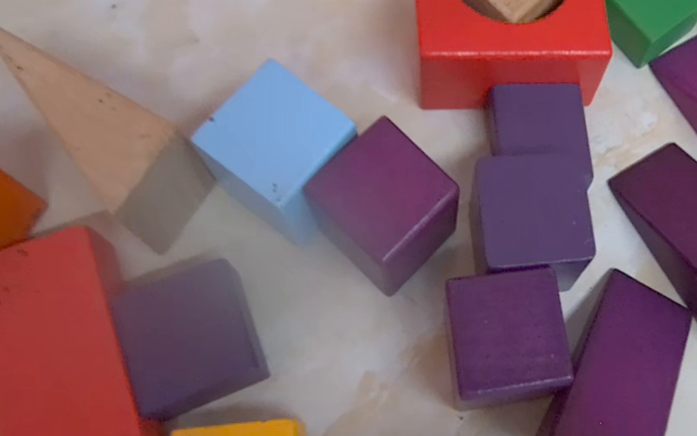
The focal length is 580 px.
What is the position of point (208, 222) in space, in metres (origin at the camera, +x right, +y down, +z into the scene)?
(-0.038, 0.002, 0.192)

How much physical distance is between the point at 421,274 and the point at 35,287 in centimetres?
9.6

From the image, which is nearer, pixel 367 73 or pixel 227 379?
pixel 227 379

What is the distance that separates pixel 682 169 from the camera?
0.170 meters

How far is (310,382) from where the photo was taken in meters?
0.171

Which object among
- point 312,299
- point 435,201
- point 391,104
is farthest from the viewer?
point 391,104

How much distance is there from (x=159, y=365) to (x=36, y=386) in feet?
0.088

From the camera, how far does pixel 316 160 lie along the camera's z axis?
16.3cm

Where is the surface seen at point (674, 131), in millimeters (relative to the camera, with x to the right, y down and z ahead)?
(111, -30, 184)

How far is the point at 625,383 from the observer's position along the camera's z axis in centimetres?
14.2

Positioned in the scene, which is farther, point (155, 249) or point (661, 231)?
point (155, 249)

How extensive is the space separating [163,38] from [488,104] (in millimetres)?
105

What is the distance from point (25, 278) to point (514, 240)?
0.123m

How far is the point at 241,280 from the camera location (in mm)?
184

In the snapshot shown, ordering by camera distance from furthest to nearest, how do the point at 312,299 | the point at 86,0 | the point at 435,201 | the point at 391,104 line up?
the point at 86,0
the point at 391,104
the point at 312,299
the point at 435,201

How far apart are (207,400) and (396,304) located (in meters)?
0.055

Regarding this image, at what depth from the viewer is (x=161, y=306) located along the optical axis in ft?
0.555

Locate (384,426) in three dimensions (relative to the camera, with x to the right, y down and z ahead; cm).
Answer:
(1.0, 5.5, 16.4)

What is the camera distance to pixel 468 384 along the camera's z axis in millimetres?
136

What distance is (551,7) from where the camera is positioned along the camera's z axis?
0.183 m

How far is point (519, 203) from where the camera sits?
0.497ft

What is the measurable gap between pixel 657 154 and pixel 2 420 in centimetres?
19.3

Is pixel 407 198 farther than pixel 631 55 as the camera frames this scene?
No
